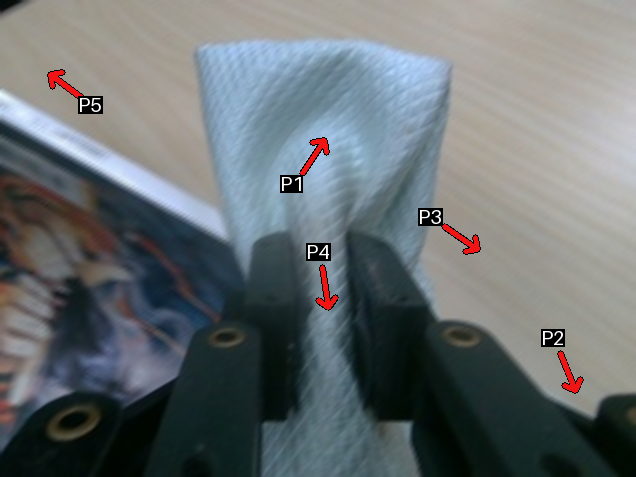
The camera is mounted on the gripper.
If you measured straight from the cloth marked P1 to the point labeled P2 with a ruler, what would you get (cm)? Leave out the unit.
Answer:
14.8
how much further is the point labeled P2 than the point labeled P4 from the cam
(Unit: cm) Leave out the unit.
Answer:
8.7
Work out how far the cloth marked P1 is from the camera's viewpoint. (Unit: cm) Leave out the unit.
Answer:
9.2
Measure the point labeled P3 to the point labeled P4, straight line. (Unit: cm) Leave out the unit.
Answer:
14.4
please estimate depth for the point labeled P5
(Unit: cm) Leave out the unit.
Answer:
32.1
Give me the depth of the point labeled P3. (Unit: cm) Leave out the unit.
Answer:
21.1
